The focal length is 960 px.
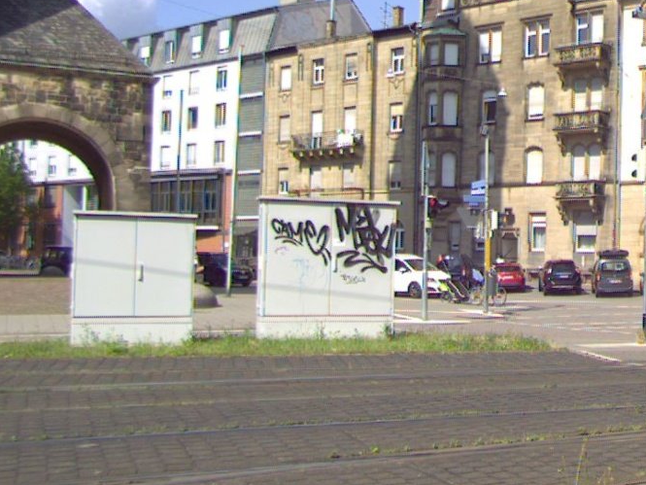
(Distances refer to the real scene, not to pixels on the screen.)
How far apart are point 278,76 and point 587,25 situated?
1052 inches

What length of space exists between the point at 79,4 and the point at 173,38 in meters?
48.4

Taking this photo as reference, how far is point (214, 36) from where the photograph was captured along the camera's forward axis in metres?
77.1

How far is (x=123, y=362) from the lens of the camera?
11.9 m

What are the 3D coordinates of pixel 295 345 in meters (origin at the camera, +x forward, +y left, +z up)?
(13.43, 0.31, -1.34)

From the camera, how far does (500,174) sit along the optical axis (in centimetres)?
5531

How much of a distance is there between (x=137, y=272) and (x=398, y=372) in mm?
4960

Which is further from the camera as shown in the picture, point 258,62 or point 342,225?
point 258,62

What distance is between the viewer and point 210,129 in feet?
253

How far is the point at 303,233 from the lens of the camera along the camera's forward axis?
14.8 m

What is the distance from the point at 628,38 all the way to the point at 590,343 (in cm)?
3901

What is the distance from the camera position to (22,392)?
9731mm

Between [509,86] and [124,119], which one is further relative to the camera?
[509,86]

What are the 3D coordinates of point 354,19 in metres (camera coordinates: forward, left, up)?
(78.20, -2.66, 17.17)

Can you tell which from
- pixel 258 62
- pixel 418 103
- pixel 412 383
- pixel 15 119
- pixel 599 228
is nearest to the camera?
pixel 412 383

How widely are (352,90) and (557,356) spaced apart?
53202mm

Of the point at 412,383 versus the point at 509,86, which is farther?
the point at 509,86

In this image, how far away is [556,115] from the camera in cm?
5133

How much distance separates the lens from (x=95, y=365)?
37.9ft

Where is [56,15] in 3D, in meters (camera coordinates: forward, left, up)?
(33.43, 8.22, 7.04)

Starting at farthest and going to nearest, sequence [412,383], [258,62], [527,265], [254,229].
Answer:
[258,62], [527,265], [254,229], [412,383]

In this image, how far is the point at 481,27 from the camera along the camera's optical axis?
187 ft

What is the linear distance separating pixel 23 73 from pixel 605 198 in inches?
1184
